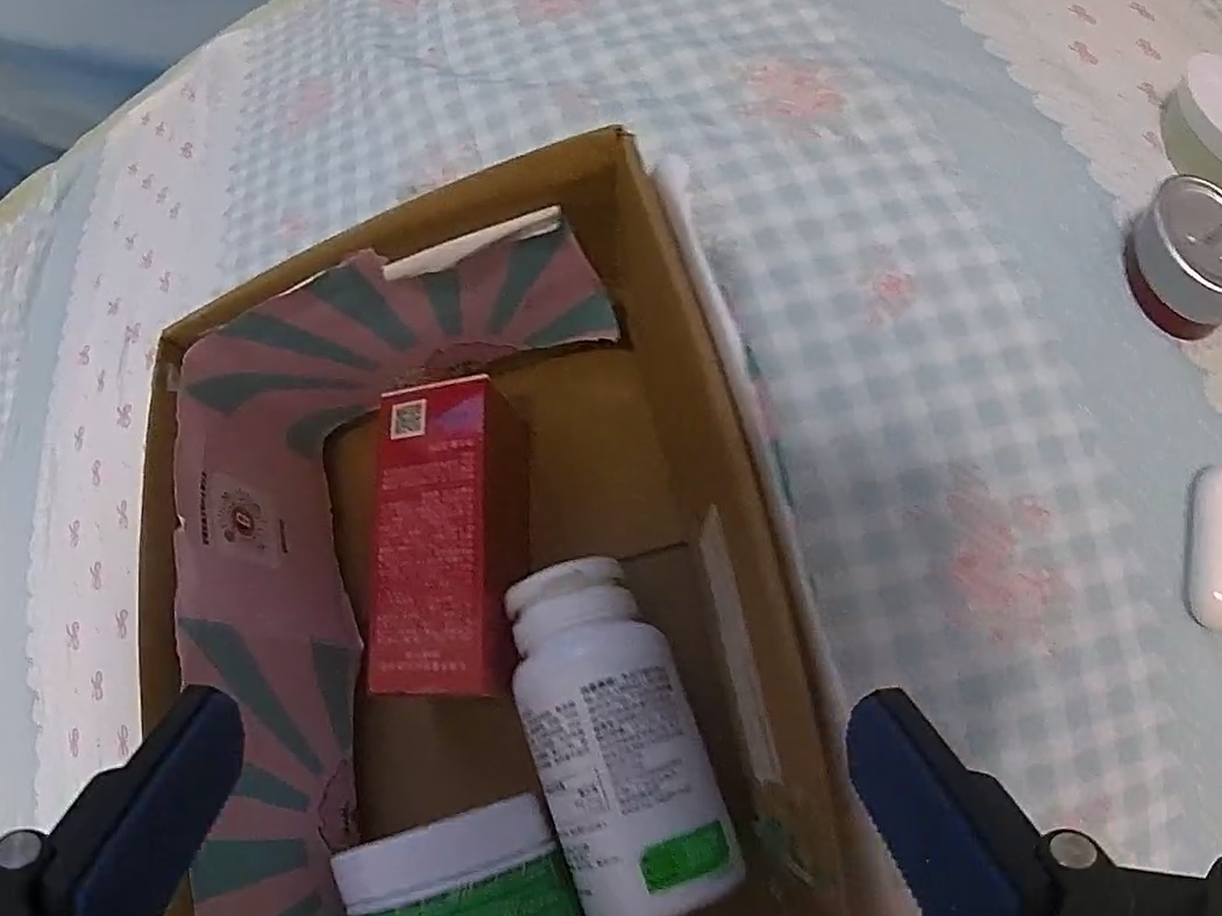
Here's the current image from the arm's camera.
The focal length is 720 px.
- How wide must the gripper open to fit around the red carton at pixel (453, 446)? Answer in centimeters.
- Best guess: 5.1cm.
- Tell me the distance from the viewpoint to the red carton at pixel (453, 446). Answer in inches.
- 8.9in, roughly.
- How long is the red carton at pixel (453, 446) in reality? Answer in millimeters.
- It's about 101mm long.
